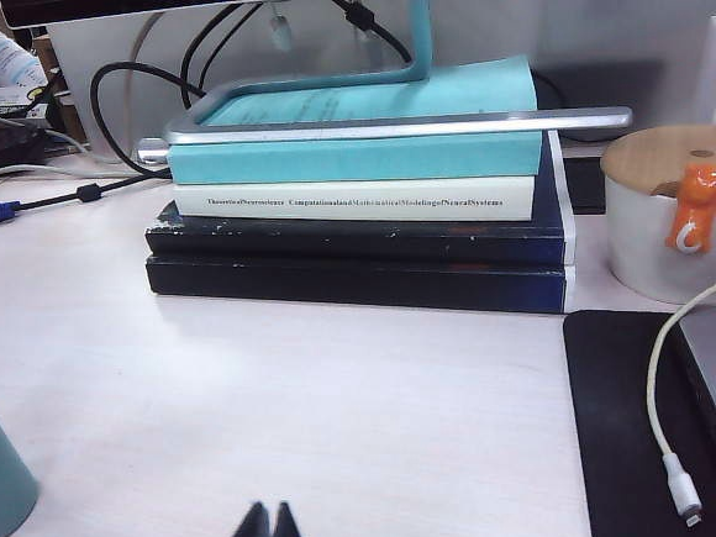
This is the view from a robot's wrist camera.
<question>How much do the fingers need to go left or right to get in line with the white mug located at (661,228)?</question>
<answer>Right by 19.1 cm</answer>
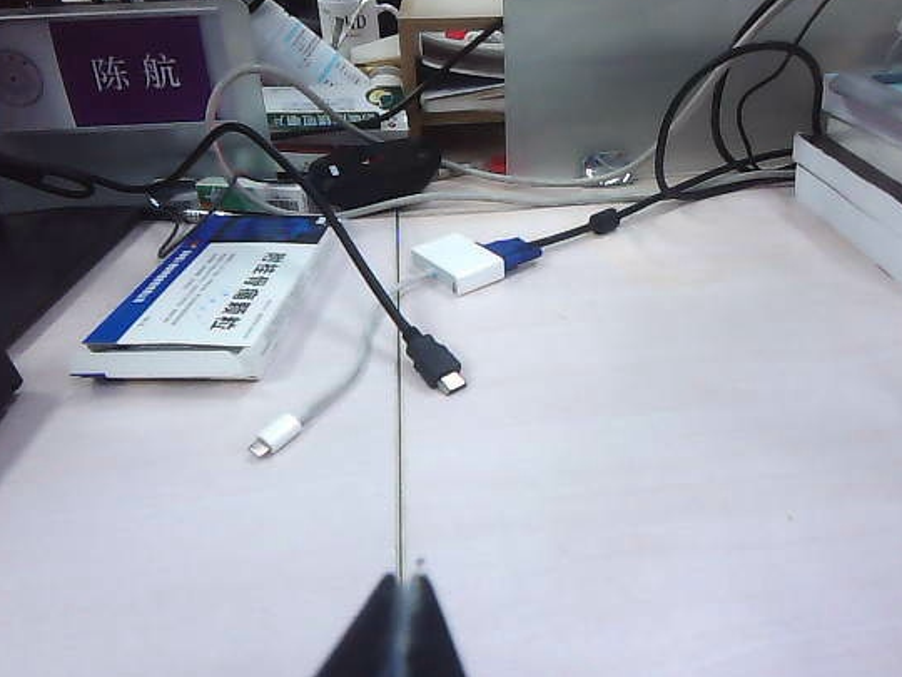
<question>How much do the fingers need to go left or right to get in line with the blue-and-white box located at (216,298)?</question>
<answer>Left by 15.3 cm</answer>
